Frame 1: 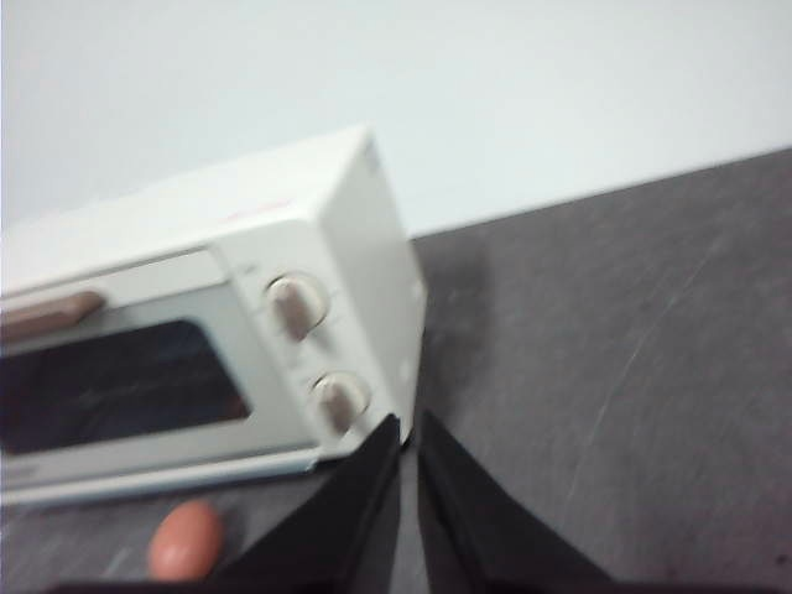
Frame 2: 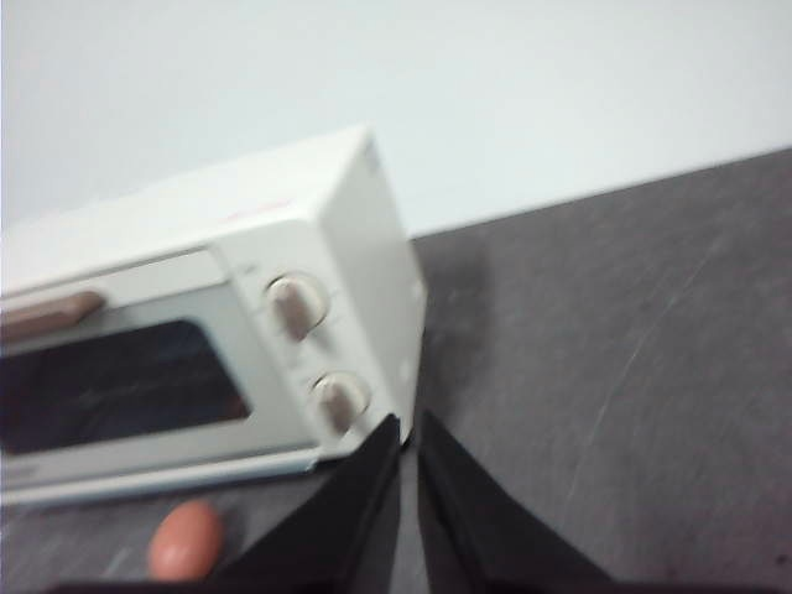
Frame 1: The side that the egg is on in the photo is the left.
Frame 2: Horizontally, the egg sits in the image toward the left.
